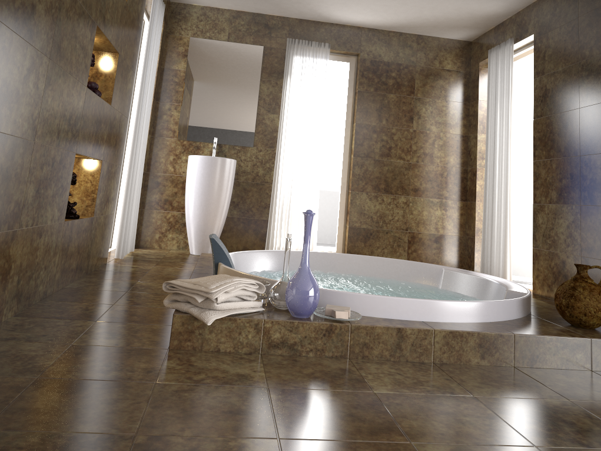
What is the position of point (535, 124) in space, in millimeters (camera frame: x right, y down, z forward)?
(2004, -848, 4257)

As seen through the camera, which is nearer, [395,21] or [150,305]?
[150,305]

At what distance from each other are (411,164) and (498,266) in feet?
4.34

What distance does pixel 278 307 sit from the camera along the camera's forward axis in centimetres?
222

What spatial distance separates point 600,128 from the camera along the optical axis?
3.50m

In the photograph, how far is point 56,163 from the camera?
7.90ft

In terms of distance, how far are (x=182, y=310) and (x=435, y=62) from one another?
14.4ft

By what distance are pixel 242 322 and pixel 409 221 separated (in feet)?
12.1

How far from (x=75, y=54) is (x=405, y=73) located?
149 inches

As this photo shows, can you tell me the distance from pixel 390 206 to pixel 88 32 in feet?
11.9

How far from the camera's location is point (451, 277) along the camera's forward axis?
11.6 ft

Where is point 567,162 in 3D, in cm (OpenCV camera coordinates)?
(203, -47, 386)

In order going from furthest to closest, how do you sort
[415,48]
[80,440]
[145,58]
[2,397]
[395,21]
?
[415,48], [395,21], [145,58], [2,397], [80,440]

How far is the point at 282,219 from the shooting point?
5.19 metres

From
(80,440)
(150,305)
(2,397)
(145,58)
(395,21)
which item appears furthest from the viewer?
(395,21)

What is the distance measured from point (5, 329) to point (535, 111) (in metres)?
4.05

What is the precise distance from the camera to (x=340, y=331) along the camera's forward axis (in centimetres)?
207

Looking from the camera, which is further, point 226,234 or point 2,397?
point 226,234

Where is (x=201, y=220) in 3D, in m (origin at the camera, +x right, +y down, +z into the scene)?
(-0.90, -0.05, 4.74)

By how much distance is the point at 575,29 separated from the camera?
12.1 ft

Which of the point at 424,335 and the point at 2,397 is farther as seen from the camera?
the point at 424,335

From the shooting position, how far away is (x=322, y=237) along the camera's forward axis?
794 cm

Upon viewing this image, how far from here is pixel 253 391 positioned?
1664 mm
